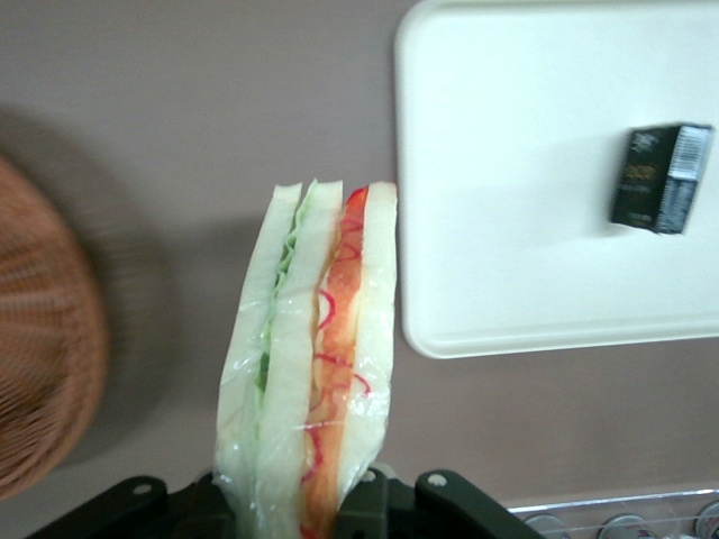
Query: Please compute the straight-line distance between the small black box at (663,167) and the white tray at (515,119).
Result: 0.105m.
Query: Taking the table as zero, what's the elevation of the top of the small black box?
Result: 0.059m.
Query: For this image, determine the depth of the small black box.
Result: 0.294m.
